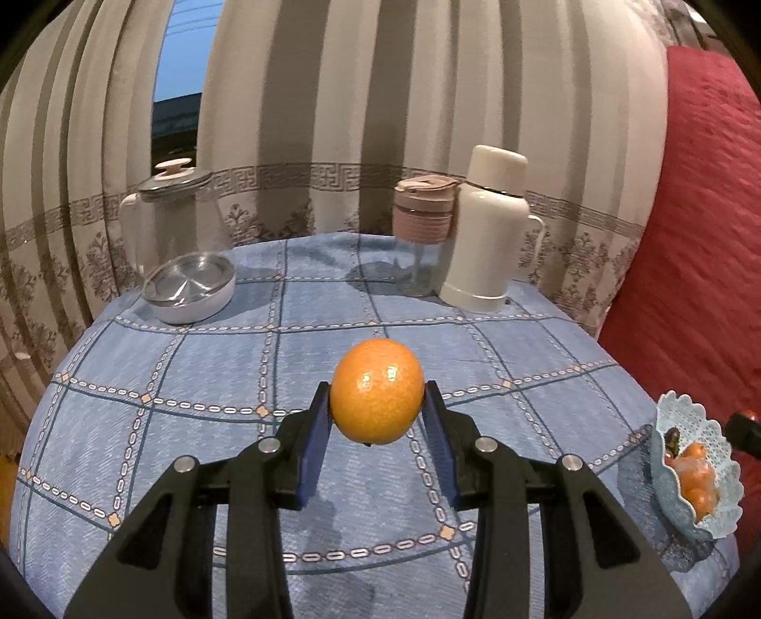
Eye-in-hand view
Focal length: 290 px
> Find the depth of the pink-lidded container.
A. 25 centimeters
B. 51 centimeters
C. 73 centimeters
D. 36 centimeters
D
> Can you tell how far the round orange fruit at (376, 387) is from the camera?
A. 5 centimeters
B. 10 centimeters
B
> Ignore everything else; how wide is the round orange fruit at (376, 387)?
A. 7 centimeters
B. 13 centimeters
C. 4 centimeters
C
